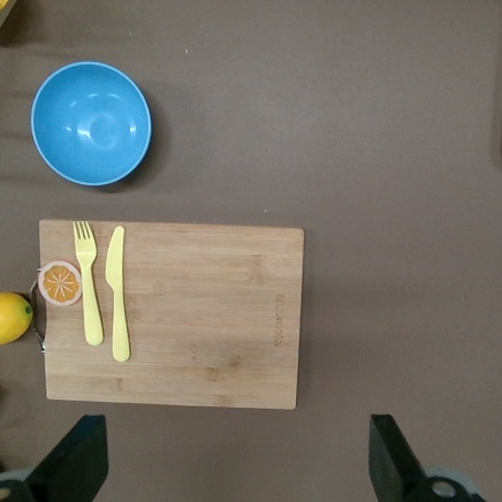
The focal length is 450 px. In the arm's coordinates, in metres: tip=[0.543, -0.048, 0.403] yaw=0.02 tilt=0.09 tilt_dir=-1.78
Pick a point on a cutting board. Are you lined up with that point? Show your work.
Cutting board: pixel (213, 291)
Going straight down, the gripper lands at: (265, 250)
Error right in the image ≈ -0.066 m
Error up in the image ≈ -0.052 m
Image right, in the arm's axes = (cos(yaw), sin(yaw)) = (cos(0.02), sin(0.02)) = (1.000, 0.020)
Image up, in the arm's axes = (-sin(yaw), cos(yaw)) = (-0.020, 1.000)
Move = error right × image right + error up × image up = -0.066 × (1.000, 0.020) + (-0.052) × (-0.020, 1.000) = (-0.065, -0.053) m
New position = tip + move = (0.543, -0.048) + (-0.065, -0.053) = (0.478, -0.101) m
Distance to move = √((-0.065)² + (-0.053)²) = 0.084 m
Lined up (within 0.02 m)? 0.084 ≥ 0.02, so no
